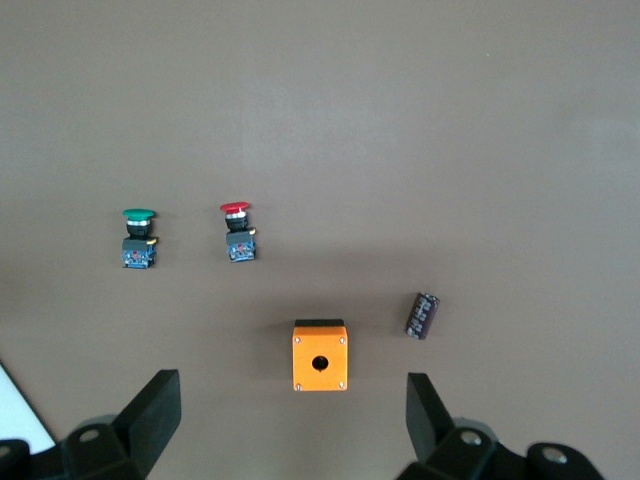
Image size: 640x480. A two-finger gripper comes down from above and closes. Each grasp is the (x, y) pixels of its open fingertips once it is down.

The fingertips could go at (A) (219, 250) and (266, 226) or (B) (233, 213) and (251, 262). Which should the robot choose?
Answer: A

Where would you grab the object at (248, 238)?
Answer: [[221, 233], [262, 227]]

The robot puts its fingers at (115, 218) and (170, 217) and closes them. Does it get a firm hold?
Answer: Yes

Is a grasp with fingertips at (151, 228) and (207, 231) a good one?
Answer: No

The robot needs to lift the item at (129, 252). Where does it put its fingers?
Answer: [[122, 235], [164, 239]]

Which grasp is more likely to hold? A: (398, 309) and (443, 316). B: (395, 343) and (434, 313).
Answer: A

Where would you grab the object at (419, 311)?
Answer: [[405, 308], [435, 318]]

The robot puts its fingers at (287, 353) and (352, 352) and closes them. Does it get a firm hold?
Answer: Yes

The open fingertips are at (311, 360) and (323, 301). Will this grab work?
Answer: No

